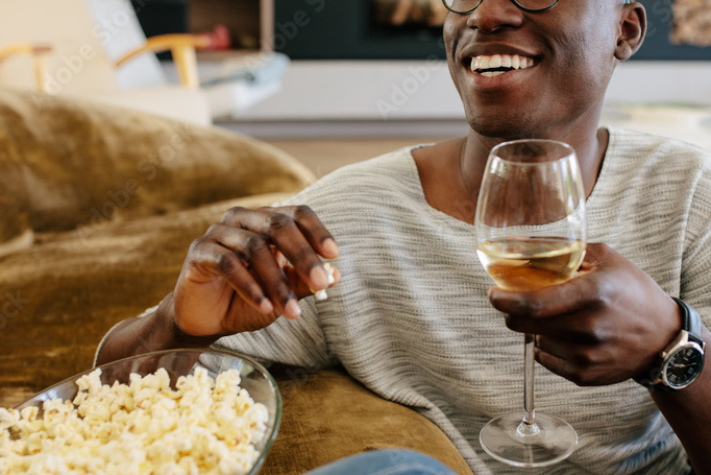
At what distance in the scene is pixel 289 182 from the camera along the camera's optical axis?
73.6 inches

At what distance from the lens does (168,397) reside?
2.30ft

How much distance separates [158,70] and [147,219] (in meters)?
3.07

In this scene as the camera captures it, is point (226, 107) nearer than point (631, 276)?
No

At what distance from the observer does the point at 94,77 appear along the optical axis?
3.65 m

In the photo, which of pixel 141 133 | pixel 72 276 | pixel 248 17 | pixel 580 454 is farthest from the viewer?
pixel 248 17

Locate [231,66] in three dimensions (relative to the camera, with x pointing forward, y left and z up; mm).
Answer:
(4221, 656, 909)

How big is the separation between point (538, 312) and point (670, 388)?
0.20 metres

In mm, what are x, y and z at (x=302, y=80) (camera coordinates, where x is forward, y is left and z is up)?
(5153, 341, 1016)

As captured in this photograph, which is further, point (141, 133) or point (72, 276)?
point (141, 133)

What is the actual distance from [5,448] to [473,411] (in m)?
0.52

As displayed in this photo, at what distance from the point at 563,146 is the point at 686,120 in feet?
8.55

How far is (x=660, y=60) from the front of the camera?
17.3 feet

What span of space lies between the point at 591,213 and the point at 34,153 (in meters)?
1.15

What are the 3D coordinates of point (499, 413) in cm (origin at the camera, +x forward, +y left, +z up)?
(93, -17, -21)

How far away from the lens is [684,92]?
5.31 m

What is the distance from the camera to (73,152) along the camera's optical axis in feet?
5.53

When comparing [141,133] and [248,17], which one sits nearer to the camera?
[141,133]

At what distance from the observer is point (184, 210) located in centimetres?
185

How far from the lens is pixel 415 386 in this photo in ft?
3.20

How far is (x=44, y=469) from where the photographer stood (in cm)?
60

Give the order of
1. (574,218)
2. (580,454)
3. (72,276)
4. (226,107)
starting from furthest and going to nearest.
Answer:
(226,107) → (72,276) → (580,454) → (574,218)

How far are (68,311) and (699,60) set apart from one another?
504 cm
